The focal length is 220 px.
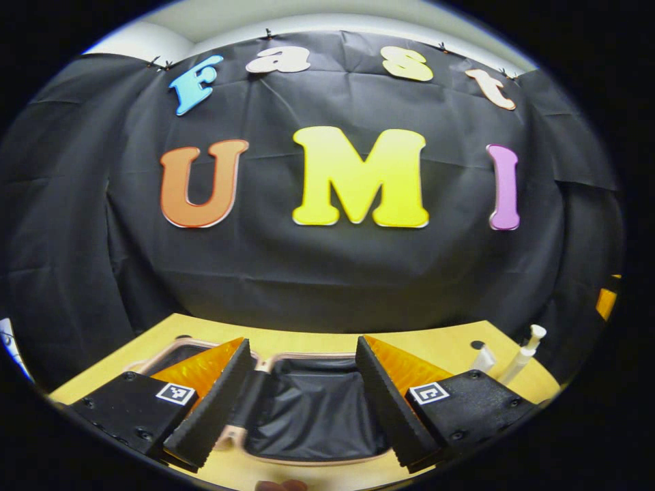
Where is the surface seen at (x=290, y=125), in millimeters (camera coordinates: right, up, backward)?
(-89, 361, -482)

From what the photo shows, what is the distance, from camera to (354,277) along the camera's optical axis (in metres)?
0.53

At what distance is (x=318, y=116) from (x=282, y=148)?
0.466ft

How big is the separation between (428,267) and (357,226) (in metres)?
0.22

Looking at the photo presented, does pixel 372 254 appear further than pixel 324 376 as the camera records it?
Yes

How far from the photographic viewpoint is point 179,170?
0.51 meters

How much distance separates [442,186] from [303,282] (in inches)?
17.97

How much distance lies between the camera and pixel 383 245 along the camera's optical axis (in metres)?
0.52

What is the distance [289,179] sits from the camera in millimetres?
505

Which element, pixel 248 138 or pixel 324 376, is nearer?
pixel 324 376

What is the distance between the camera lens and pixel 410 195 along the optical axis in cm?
49.2

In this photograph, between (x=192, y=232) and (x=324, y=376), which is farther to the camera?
(x=192, y=232)

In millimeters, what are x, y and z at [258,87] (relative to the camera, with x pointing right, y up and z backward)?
(-192, 548, -462)

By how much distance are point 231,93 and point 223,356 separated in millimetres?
761

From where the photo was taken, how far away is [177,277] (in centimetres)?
54.7

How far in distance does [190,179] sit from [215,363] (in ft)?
2.01

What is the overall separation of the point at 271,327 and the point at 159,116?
0.95 m

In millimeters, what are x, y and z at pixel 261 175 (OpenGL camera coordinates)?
(-165, 203, -506)

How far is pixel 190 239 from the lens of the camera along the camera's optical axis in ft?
1.73

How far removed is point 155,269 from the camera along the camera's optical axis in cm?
54.1

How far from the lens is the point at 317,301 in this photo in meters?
0.55
